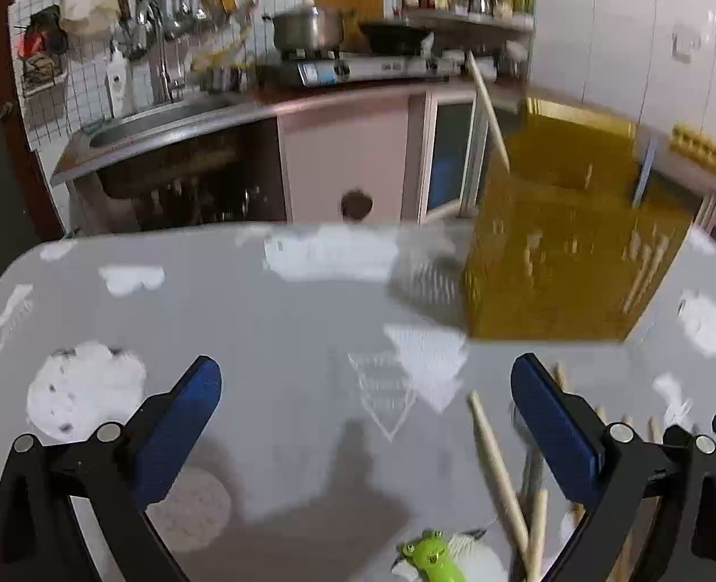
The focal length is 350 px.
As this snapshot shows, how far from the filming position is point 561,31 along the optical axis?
1.197m

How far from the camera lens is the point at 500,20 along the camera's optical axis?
4.064ft

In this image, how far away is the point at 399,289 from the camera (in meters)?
0.293

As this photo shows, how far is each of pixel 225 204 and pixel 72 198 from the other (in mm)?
725

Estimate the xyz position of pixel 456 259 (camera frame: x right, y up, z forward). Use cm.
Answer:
(9.0, 2.8, 31.5)

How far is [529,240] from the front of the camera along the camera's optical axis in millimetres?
191

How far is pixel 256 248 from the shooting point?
32.4 centimetres

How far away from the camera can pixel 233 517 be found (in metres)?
0.158

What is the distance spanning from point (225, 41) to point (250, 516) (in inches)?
56.68

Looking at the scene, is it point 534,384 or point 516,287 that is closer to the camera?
point 534,384

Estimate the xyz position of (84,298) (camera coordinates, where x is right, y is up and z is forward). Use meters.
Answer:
(-0.263, -0.014, 0.265)

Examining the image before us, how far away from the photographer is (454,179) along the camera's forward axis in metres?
1.490

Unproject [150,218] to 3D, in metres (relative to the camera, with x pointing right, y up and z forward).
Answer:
(-0.843, 0.276, 1.236)

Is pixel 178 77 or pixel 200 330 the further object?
pixel 178 77

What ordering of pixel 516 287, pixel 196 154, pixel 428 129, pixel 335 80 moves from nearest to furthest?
pixel 516 287
pixel 196 154
pixel 335 80
pixel 428 129

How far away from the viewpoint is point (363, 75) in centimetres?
97.2

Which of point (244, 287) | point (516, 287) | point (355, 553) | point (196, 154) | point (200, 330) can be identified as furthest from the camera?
point (196, 154)

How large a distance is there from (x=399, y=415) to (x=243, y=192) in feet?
3.926

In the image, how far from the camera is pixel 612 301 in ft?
0.710

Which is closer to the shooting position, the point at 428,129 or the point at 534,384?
the point at 534,384

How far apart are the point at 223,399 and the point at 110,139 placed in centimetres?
89.7

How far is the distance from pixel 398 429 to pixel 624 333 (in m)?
0.210

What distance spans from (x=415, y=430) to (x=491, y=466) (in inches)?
2.06
